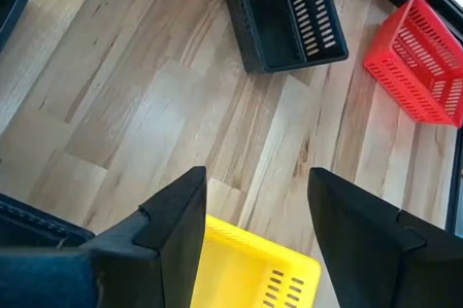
(1) In image terms, is the black basket at (279, 3) left of the end effector?
a. Yes
b. No
Solution: b.
(2) Please tell me the depth of the yellow basket at (255, 273) as seen from the camera.
a. 24.6 inches
b. 12.8 inches
c. 6.6 inches
Solution: b.
(3) To aim at the yellow basket at (255, 273), must I shift up or down in what my camera sees?
a. up
b. down
Solution: b.
(4) What forward advance puts the fingertips level with the black basket at (279, 3)?
a. 2.9 inches
b. 6.1 inches
c. 26.4 inches
d. 12.7 inches
Solution: d.
